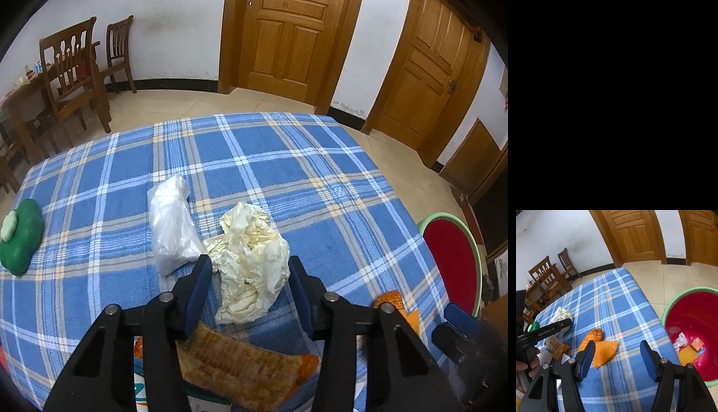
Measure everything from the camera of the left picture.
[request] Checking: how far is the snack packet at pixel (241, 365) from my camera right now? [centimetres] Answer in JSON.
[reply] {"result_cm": 8.2}
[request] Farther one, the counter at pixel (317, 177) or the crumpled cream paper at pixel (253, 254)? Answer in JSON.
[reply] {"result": "counter"}
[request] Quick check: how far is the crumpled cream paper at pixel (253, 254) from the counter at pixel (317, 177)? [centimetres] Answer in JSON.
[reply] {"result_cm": 13.5}
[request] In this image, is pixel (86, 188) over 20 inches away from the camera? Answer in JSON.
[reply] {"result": false}
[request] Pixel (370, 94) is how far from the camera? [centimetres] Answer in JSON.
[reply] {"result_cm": 117.2}
